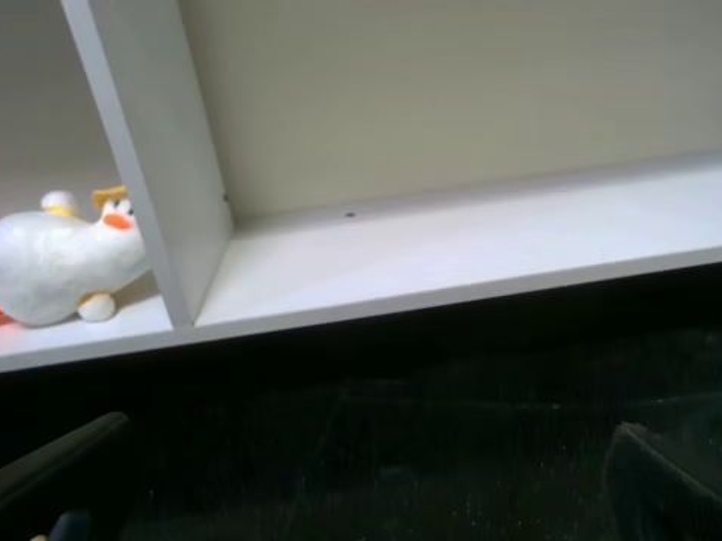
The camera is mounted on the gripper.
- To turn away from the white duck plush at (59,260), should the wrist camera pan left or right?
- Right
- Is the strip of image to the left of the white duck plush at (59,260) wider than the strip to its right?
- No
